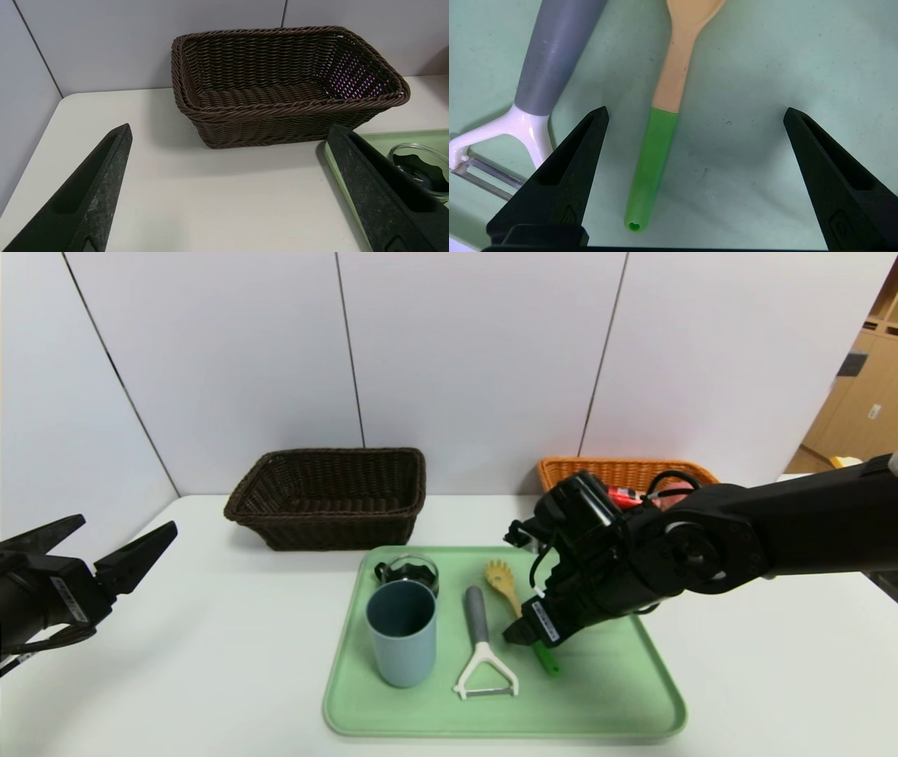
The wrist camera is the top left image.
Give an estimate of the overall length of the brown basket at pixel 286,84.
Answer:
29.8 centimetres.
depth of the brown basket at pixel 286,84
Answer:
48.6 centimetres.
